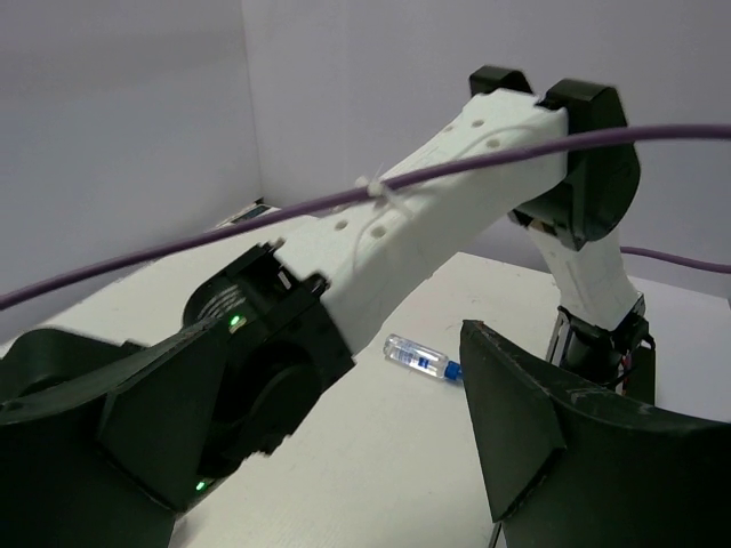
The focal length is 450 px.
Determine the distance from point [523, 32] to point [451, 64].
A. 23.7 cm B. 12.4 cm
B.
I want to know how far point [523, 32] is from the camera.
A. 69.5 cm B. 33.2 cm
A.
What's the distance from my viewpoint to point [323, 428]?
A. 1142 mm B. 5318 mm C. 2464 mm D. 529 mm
D.
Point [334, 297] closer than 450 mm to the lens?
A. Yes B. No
A.
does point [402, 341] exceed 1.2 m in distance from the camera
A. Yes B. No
B.
